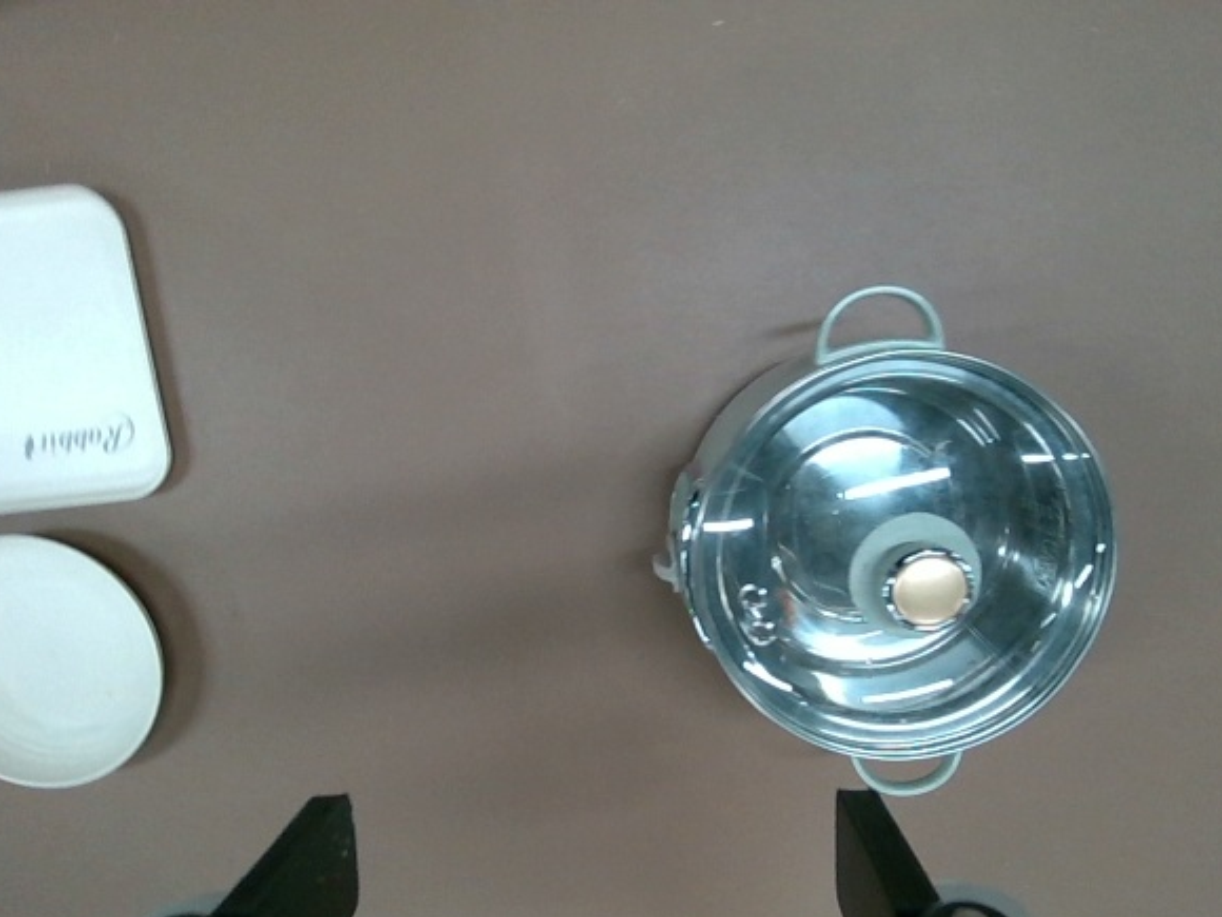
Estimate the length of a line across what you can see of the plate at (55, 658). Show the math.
Real size ~ 19.1 cm
Edge pixels: (68, 547), (68, 787)
Apparent size = 787 - 547 = 240 px
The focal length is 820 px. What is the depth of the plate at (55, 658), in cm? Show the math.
Distance = focal length * real size / apparent size = 820 * 19.1 / 240 = 65.3 cm
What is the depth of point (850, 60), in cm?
53.7
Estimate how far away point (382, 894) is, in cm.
66.1
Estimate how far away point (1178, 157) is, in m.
0.540
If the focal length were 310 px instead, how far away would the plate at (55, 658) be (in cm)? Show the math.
Distance = focal length * real size / apparent size = 310 * 19.1 / 240 = 24.7 cm
